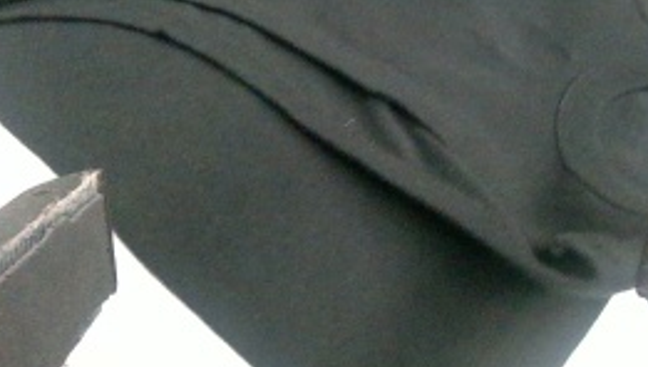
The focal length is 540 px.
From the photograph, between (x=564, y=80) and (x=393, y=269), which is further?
(x=564, y=80)

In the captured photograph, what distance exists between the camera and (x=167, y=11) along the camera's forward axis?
0.702 ft

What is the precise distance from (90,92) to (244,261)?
0.275ft

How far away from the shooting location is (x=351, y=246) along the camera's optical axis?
0.17 meters

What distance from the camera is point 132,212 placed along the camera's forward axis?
16.2 centimetres

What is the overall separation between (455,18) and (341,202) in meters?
0.12

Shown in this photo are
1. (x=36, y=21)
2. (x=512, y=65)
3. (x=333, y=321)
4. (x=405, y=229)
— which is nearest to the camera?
(x=333, y=321)

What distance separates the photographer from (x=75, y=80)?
0.617 ft

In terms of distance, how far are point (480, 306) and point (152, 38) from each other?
0.15m

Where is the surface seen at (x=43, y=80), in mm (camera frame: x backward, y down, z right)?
(-186, -36, -98)

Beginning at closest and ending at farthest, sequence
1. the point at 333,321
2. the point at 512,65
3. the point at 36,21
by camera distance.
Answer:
the point at 333,321, the point at 36,21, the point at 512,65

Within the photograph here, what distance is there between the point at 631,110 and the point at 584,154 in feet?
0.13

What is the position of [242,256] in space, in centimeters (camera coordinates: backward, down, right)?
(-15.9, 2.1, -2.4)

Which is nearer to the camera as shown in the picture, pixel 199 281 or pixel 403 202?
pixel 199 281

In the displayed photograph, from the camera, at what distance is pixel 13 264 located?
0.208ft

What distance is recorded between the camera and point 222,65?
201 mm

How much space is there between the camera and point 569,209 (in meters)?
0.19

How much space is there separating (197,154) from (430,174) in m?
0.08

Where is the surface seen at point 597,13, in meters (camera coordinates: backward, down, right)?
(-0.261, -0.084, 0.135)

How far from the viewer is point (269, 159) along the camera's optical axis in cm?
18.0

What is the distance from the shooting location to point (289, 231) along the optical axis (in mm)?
166

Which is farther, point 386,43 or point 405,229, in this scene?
point 386,43

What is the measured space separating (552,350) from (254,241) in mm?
93
